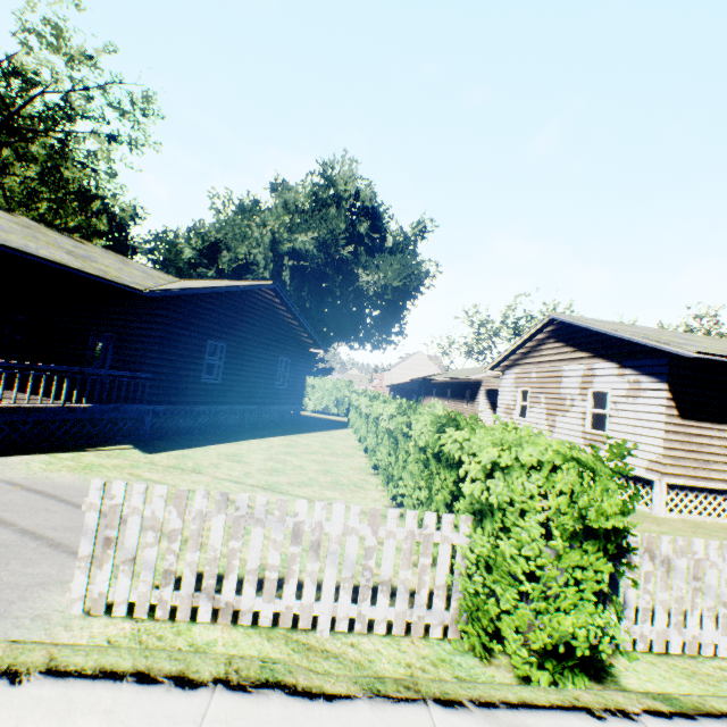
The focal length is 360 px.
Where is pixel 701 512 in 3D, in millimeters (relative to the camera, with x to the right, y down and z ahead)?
(10517, 4649, 11312)

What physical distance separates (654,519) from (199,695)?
38.1 ft

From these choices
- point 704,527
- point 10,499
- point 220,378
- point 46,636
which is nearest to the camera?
point 46,636

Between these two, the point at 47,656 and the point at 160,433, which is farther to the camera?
the point at 160,433

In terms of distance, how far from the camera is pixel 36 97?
2173cm

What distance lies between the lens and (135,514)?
3504 millimetres

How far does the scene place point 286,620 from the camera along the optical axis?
141 inches

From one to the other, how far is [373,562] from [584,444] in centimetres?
1256

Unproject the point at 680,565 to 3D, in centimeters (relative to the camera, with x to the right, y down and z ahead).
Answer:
(351, 223, 402)

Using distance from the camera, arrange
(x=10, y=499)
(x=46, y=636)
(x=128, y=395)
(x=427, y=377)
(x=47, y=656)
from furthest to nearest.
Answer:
(x=427, y=377) > (x=128, y=395) > (x=10, y=499) > (x=46, y=636) > (x=47, y=656)

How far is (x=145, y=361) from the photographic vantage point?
11867 mm

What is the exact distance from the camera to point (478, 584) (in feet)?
11.5

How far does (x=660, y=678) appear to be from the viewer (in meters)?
3.63

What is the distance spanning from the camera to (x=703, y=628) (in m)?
4.02

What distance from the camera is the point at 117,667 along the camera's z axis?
2.83 meters

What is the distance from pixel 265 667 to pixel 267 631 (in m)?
0.61

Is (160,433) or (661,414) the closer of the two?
(661,414)

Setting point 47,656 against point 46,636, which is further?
point 46,636

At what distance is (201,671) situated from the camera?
2885 mm

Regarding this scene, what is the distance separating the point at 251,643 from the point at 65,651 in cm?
146

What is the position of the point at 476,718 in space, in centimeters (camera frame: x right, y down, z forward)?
(87, 272, 279)

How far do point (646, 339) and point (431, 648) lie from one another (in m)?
10.8

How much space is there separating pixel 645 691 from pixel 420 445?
3502mm
